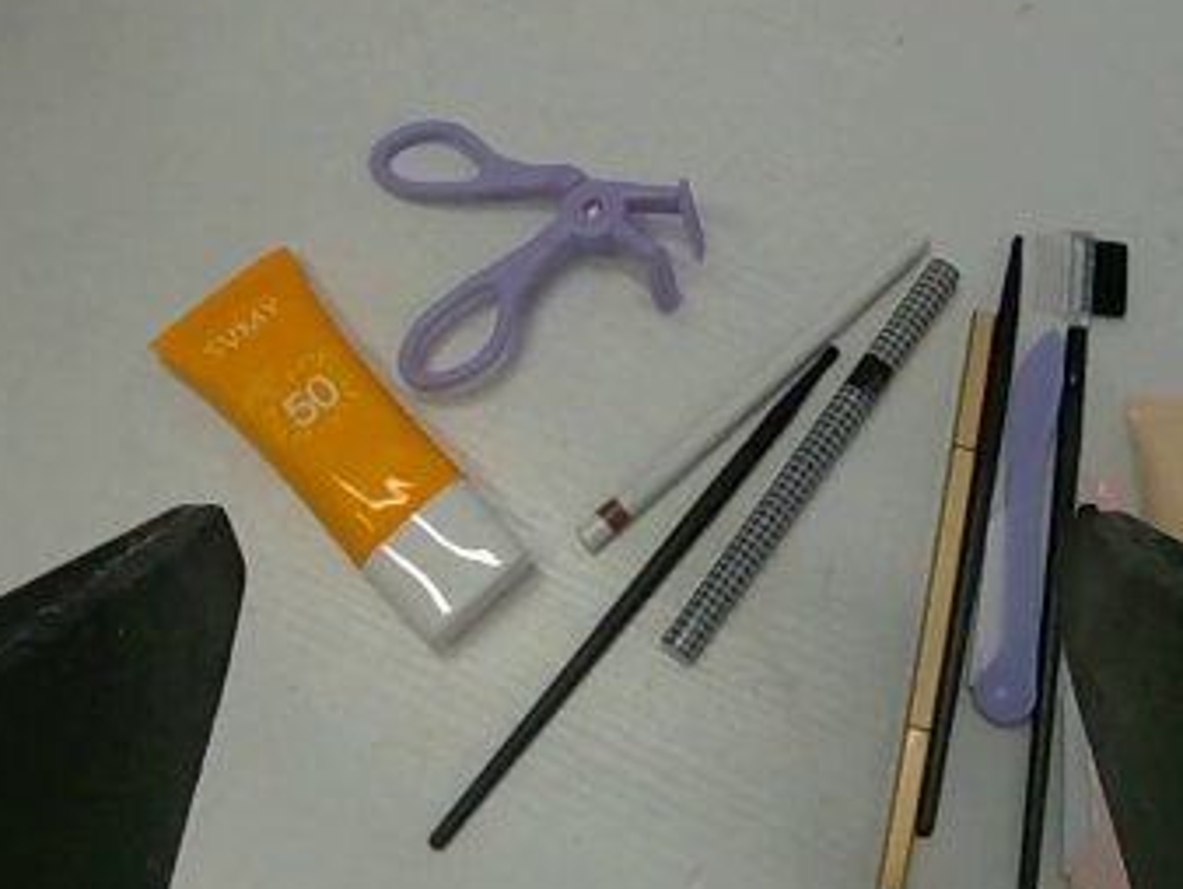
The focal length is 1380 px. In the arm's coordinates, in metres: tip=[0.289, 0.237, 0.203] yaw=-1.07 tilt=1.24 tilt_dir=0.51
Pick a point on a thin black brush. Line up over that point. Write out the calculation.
Thin black brush: pixel (638, 596)
Spot straight below the gripper: (672, 738)
Error right in the picture ≈ -0.009 m
Error up in the picture ≈ 0.034 m
Picture right, in the arm's axes = (cos(yaw), sin(yaw)) = (cos(-1.07), sin(-1.07)) = (0.480, -0.877)
Picture up, in the arm's axes = (-sin(yaw), cos(yaw)) = (0.877, 0.480)
Move = error right * picture right + error up * picture up = -0.009 * (0.480, -0.877) + 0.034 * (0.877, 0.480) = (0.025, 0.024) m
Goal = tip + move = (0.289, 0.237) + (0.025, 0.024) = (0.314, 0.261) m
Distance to move = sqrt(0.025^2 + 0.024^2) = 0.035 m
Lined up before moving (within 0.02 m)? 0.035 >= 0.02, so no
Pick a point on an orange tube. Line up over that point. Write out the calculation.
Orange tube: pixel (323, 425)
Spot straight below the gripper: (672, 738)
Error right in the picture ≈ -0.089 m
Error up in the picture ≈ 0.076 m
Picture right, in the arm's axes = (cos(yaw), sin(yaw)) = (cos(-1.07), sin(-1.07)) = (0.480, -0.877)
Picture up, in the arm's axes = (-sin(yaw), cos(yaw)) = (0.877, 0.480)
Move = error right * picture right + error up * picture up = -0.089 * (0.480, -0.877) + 0.076 * (0.877, 0.480) = (0.024, 0.115) m
Goal = tip + move = (0.289, 0.237) + (0.024, 0.115) = (0.313, 0.352) m
Distance to move = sqrt(0.024^2 + 0.115^2) = 0.117 m
Lined up before moving (within 0.02 m)? 0.117 >= 0.02, so no
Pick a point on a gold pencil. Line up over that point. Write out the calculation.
Gold pencil: pixel (939, 617)
Spot straight below the gripper: (672, 738)
Error right in the picture ≈ 0.067 m
Error up in the picture ≈ 0.028 m
Picture right, in the arm's axes = (cos(yaw), sin(yaw)) = (cos(-1.07), sin(-1.07)) = (0.480, -0.877)
Picture up, in the arm's axes = (-sin(yaw), cos(yaw)) = (0.877, 0.480)
Move = error right * picture right + error up * picture up = 0.067 * (0.480, -0.877) + 0.028 * (0.877, 0.480) = (0.057, -0.045) m
Goal = tip + move = (0.289, 0.237) + (0.057, -0.045) = (0.346, 0.192) m
Distance to move = sqrt(0.057^2 + (-0.045)^2) = 0.073 m
Lined up before moving (within 0.02 m)? 0.073 >= 0.02, so no
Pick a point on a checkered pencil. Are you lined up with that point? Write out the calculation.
Checkered pencil: pixel (810, 460)
Spot straight below the gripper: (672, 738)
Error right in the picture ≈ 0.035 m
Error up in the picture ≈ 0.069 m
Picture right, in the arm's axes = (cos(yaw), sin(yaw)) = (cos(-1.07), sin(-1.07)) = (0.480, -0.877)
Picture up, in the arm's axes = (-sin(yaw), cos(yaw)) = (0.877, 0.480)
Move = error right * picture right + error up * picture up = 0.035 * (0.480, -0.877) + 0.069 * (0.877, 0.480) = (0.077, 0.002) m
Goal = tip + move = (0.289, 0.237) + (0.077, 0.002) = (0.366, 0.239) m
Distance to move = sqrt(0.077^2 + 0.002^2) = 0.077 m
Lined up (within 0.02 m)? 0.077 >= 0.02, so no
